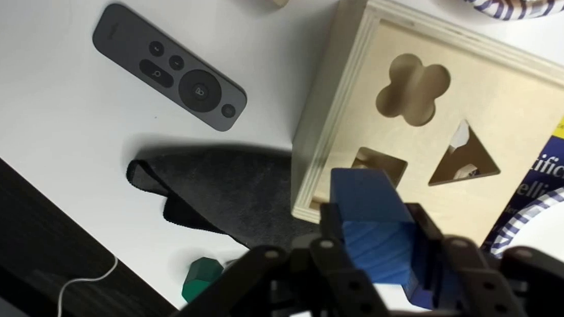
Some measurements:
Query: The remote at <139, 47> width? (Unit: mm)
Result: Roughly 46 millimetres.
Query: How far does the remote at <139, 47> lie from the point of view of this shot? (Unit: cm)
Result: It's about 33.1 centimetres away.
